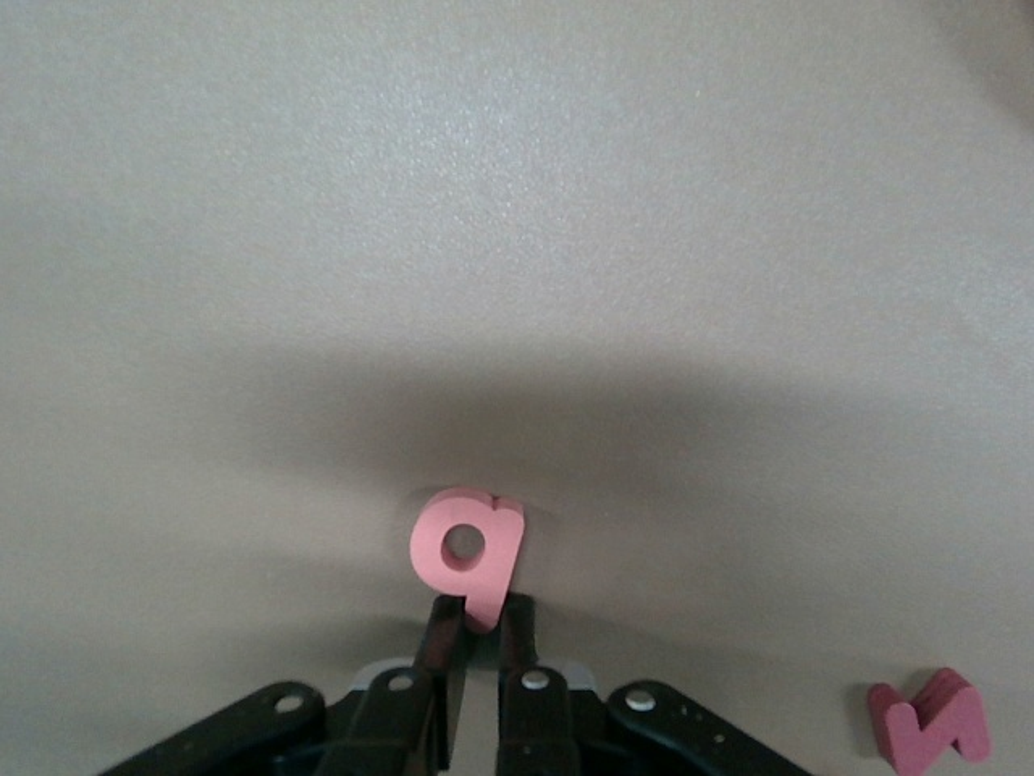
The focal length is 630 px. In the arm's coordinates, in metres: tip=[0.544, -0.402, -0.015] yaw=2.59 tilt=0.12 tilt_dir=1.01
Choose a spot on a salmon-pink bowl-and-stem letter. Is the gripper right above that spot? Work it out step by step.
Salmon-pink bowl-and-stem letter: pixel (466, 552)
Going straight down, the gripper lands at: (482, 631)
Gap right in the picture ≈ -0.002 m
Gap up in the picture ≈ 0.026 m
Picture right, in the arm's axes = (cos(yaw), sin(yaw)) = (cos(2.59), sin(2.59)) = (-0.852, 0.524)
Picture up, in the arm's axes = (-sin(yaw), cos(yaw)) = (-0.524, -0.852)
Move = gap right * picture right + gap up * picture up = -0.002 * (-0.852, 0.524) + 0.026 * (-0.524, -0.852) = (-0.012, -0.023) m
Goal = tip + move = (0.544, -0.402) + (-0.012, -0.023) = (0.532, -0.425) m
Length of the move = sqrt((-0.012)^2 + (-0.023)^2) = 0.026 m
Lined up (within 0.02 m)? 0.026 >= 0.02, so no
